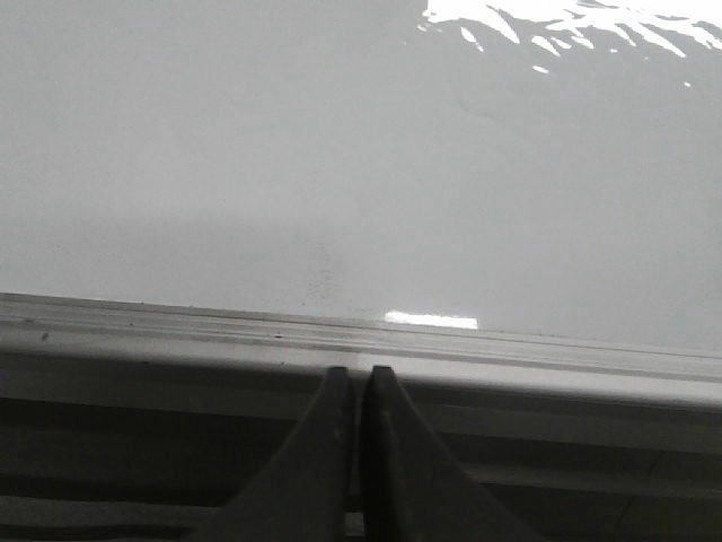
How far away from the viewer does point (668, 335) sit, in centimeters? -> 20.1 cm
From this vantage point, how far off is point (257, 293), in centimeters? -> 20.1 cm
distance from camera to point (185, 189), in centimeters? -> 20.4 cm
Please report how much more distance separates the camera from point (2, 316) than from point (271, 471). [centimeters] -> 12.3 cm
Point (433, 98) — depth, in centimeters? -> 20.8 cm
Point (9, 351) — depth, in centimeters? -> 19.4 cm
